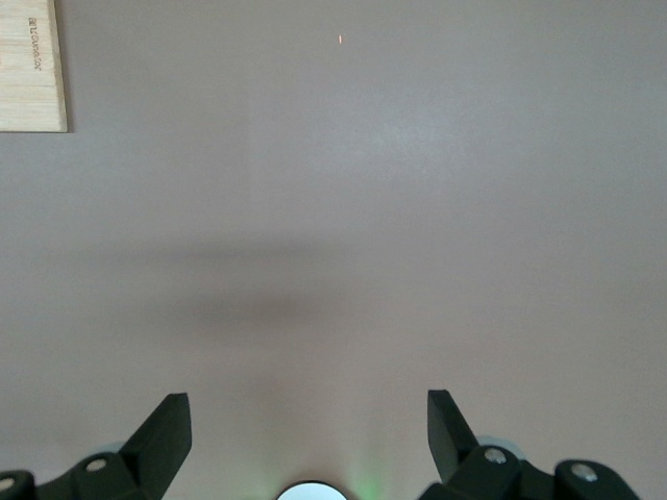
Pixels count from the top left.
what is distance of the spot at pixel (288, 411) to the camera
Use millimetres. Reply in plain English.

The distance from the camera to the spot at pixel (288, 411) is 693 millimetres.

What's the camera depth reading for the spot at pixel (411, 110)? Use millimetres. Reply in plain English.

Looking through the camera, the spot at pixel (411, 110) is about 609 millimetres away.

What depth would a depth sensor at the camera report for the spot at pixel (217, 217)? Use millimetres. Reply in plain English.

In this image, the depth of the spot at pixel (217, 217) is roughly 638 millimetres.

Given 300 millimetres, is the spot at pixel (63, 240) nearer the camera than that?

no

Depth estimate for the spot at pixel (445, 251), please. Use millimetres. Reply in plain English.

The image puts the spot at pixel (445, 251) at a depth of 645 millimetres.

What depth would a depth sensor at the camera report for the spot at pixel (530, 185)? Use millimetres. Reply in plain English.

The camera sees the spot at pixel (530, 185) at a depth of 626 millimetres.

need distance the spot at pixel (445, 251) to the spot at pixel (180, 166)
Use millimetres. Reply in plain English.

Going straight from the spot at pixel (445, 251) to the spot at pixel (180, 166) covers 438 millimetres.

Tell me how far it is between the spot at pixel (288, 411) and the spot at pixel (63, 240). Use millimetres. Reply in plain English.

The real-world distance between the spot at pixel (288, 411) and the spot at pixel (63, 240) is approximately 467 millimetres.

